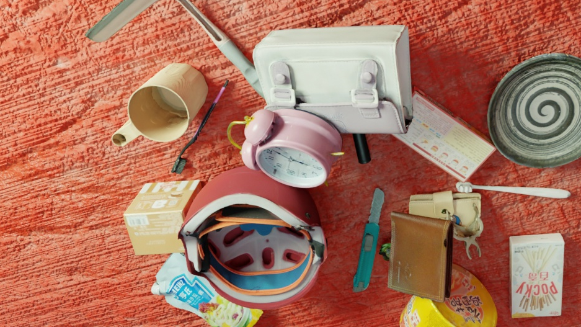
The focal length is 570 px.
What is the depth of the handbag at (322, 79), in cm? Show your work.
Edges: (254, 67), (410, 67)
Actual size ≈ 21.4 cm
Apparent size = 410 - 254 = 156 px
Distance = focal length * actual size / apparent size = 570 * 21.4 / 156 = 78.2 cm
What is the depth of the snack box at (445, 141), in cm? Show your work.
Edges: (413, 93), (495, 151)
Actual size ≈ 15.2 cm
Apparent size = sqrt((495 - 413)^2 + (151 - 93)^2) = 100 px
Distance = focal length * actual size / apparent size = 570 * 15.2 / 100 = 86.6 cm
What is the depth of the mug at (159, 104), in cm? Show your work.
Edges: (175, 63), (121, 146)
Actual size ≈ 14.2 cm
Apparent size = sqrt((175 - 121)^2 + (146 - 63)^2) = 99 px
Distance = focal length * actual size / apparent size = 570 * 14.2 / 99 = 81.8 cm
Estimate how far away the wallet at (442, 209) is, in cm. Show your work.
Edges: (408, 210), (480, 215)
Actual size ≈ 11.6 cm
Apparent size = sqrt((480 - 408)^2 + (215 - 210)^2) = 72 px
Distance = focal length * actual size / apparent size = 570 * 11.6 / 72 = 91.8 cm
